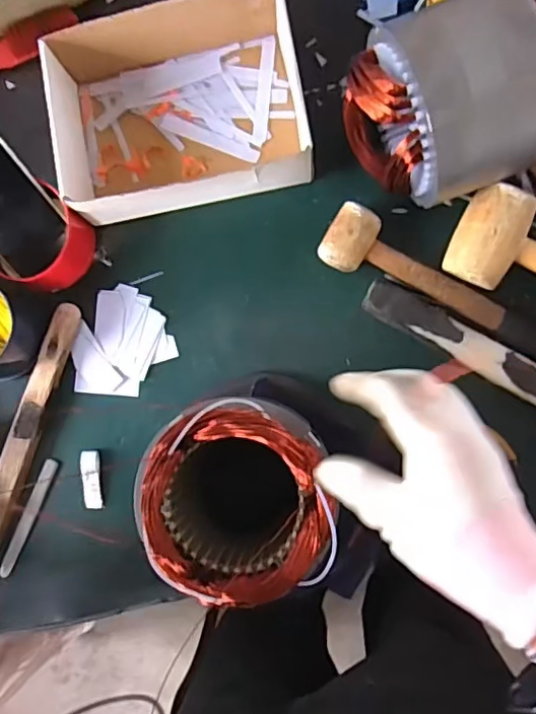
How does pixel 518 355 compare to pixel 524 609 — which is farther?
pixel 518 355

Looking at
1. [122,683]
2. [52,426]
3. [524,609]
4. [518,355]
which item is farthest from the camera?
[122,683]

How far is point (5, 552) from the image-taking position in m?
0.609

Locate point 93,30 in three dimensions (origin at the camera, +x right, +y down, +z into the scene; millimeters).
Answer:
(-174, -325, 573)

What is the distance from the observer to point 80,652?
54.47 inches

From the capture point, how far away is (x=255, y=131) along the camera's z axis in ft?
2.029

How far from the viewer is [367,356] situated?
593 mm

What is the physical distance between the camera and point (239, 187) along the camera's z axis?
22.58 inches

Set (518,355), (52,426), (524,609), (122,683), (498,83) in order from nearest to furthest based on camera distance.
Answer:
(524,609)
(498,83)
(518,355)
(52,426)
(122,683)

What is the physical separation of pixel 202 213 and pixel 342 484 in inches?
14.17

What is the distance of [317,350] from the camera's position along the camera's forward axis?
1.992 feet

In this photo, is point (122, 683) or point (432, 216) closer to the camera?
point (432, 216)

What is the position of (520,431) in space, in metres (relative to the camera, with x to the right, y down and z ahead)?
(0.261, 0.077, 0.618)

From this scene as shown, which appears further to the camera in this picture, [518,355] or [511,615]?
[518,355]

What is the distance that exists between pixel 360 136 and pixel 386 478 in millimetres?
367

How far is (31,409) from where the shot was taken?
602 mm

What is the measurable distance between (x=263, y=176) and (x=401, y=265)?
15.9 cm

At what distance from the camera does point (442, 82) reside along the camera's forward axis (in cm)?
44.8

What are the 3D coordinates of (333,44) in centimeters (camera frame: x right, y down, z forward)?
(6.9, -33.4, 62.4)

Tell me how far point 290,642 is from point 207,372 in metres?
0.492

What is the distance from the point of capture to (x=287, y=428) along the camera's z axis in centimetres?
44.6

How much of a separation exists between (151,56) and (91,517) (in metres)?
0.495

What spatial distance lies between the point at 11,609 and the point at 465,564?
1.632ft
